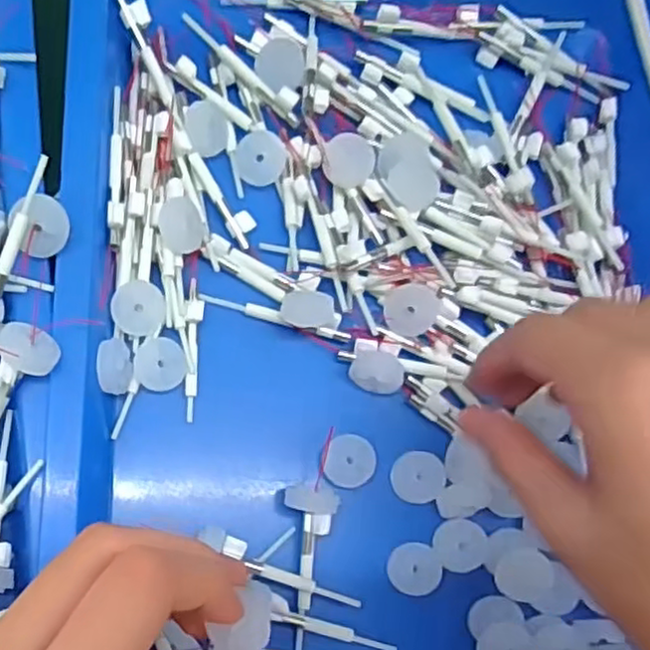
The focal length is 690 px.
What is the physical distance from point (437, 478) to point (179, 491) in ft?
0.343

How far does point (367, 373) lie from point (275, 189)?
3.52 inches

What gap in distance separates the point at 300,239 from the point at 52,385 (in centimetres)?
12.6

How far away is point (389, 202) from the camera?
309mm

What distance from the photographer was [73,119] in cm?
26.9

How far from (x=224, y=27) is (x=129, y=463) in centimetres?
19.3

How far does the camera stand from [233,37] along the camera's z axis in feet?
1.067

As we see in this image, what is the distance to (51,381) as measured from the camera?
0.766ft

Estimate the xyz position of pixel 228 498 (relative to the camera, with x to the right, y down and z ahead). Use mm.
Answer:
(-39, 69, 267)

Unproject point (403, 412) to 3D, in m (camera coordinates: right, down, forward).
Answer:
(0.030, 0.038, 0.295)

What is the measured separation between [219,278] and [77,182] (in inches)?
2.63

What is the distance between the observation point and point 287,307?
0.286m

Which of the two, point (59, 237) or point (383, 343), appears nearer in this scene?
point (59, 237)

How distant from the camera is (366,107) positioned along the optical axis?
324 mm

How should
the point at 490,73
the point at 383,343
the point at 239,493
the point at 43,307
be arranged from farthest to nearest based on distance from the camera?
the point at 490,73 → the point at 383,343 → the point at 239,493 → the point at 43,307

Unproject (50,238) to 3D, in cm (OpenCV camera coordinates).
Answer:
(-9.8, -3.1, 24.3)

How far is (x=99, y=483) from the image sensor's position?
0.252 meters

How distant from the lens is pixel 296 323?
0.285m

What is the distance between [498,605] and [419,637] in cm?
3.4

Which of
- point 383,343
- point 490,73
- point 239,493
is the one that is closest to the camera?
point 239,493

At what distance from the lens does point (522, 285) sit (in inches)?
12.18

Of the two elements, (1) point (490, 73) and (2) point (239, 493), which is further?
(1) point (490, 73)
